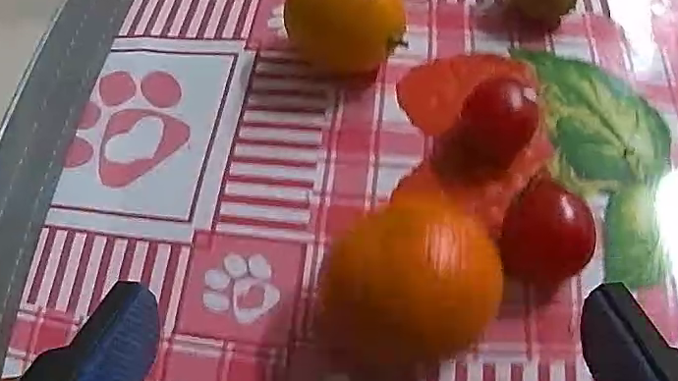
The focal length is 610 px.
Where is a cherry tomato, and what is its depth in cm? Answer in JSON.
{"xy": [550, 230], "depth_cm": 13.5}
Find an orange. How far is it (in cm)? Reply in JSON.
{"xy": [343, 8], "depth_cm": 16.7}
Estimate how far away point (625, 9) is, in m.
0.207
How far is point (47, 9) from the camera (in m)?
0.205
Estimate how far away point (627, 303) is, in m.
0.100
